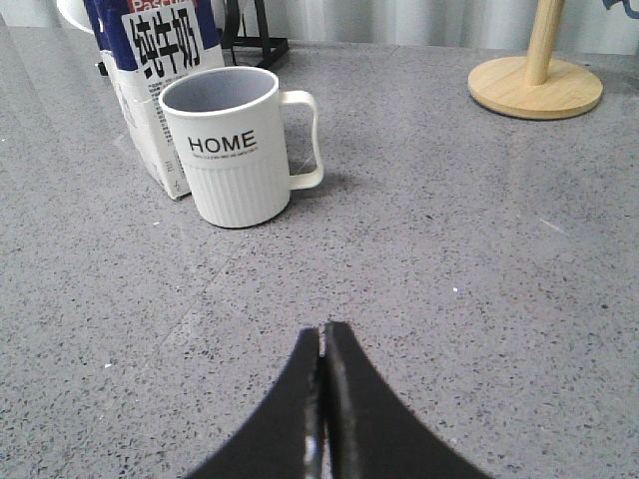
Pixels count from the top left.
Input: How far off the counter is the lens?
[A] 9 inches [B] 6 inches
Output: A
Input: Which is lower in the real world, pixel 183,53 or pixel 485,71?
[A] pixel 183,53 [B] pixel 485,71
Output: B
